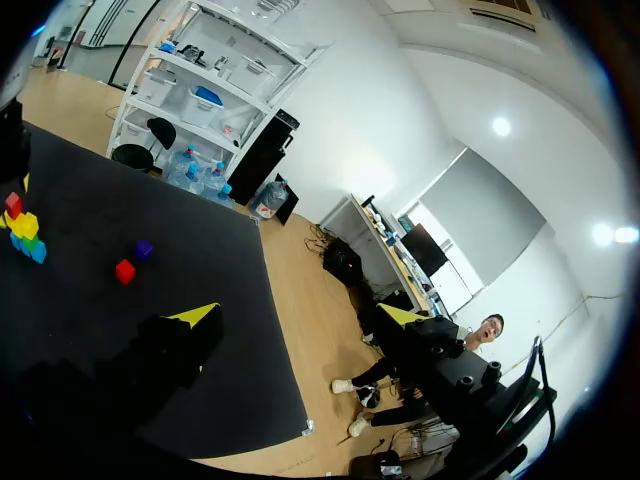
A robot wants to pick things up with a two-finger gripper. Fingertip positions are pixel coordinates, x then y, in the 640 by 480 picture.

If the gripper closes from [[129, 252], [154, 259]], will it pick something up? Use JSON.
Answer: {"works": true}

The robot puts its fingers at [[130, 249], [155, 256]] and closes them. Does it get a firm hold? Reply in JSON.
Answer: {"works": true}

